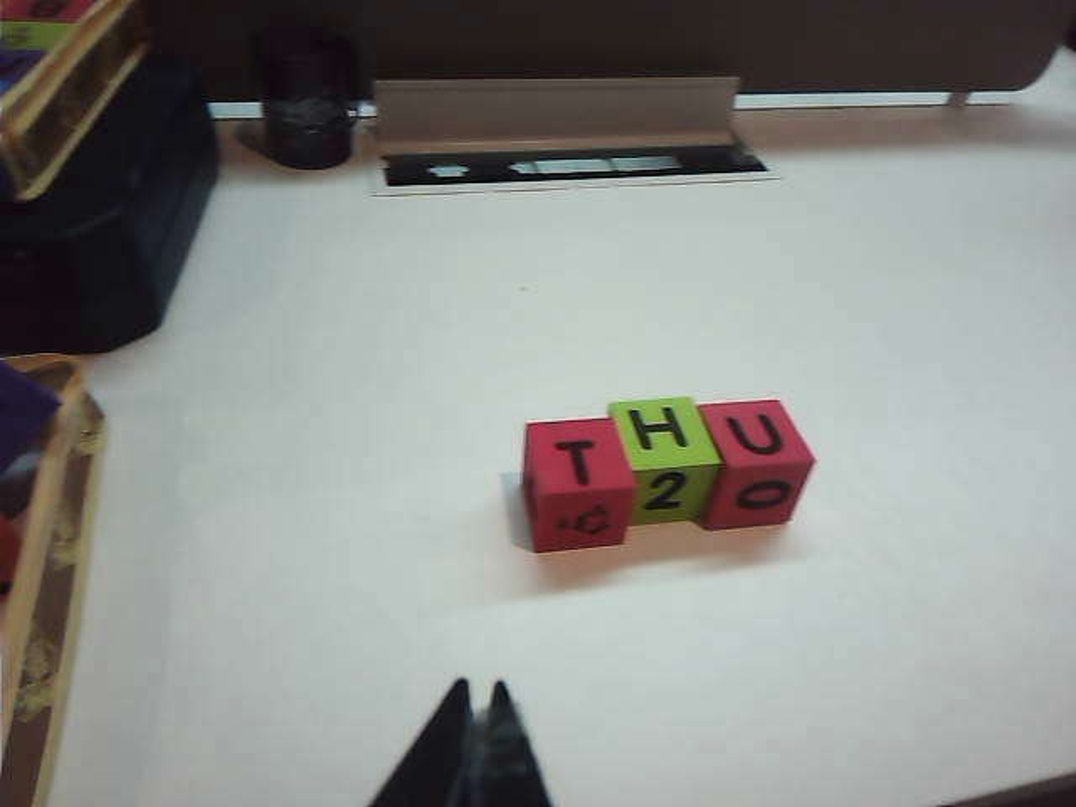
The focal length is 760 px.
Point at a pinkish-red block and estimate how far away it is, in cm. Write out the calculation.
Location: (767, 461)
Endpoints: (756, 400), (757, 525)
Size in pixels = √((757 − 756)² + (525 − 400)²) = 125 px
Actual size ≈ 7.1 cm
Depth = focal length × actual size / size in pixels = 760 × 7.1 / 125 = 43.2 cm
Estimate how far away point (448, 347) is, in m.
0.530
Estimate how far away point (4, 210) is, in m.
0.443
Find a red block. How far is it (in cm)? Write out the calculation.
Location: (577, 471)
Endpoints: (572, 421), (585, 546)
Size in pixels = √((585 − 572)² + (546 − 421)²) = 126 px
Actual size ≈ 6.8 cm
Depth = focal length × actual size / size in pixels = 760 × 6.8 / 126 = 41.0 cm
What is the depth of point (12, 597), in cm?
31.9
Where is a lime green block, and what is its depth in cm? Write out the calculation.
Location: (675, 458)
Endpoints: (657, 399), (682, 518)
Size in pixels = √((682 − 657)² + (518 − 399)²) = 122 px
Actual size ≈ 7.0 cm
Depth = focal length × actual size / size in pixels = 760 × 7.0 / 122 = 43.6 cm
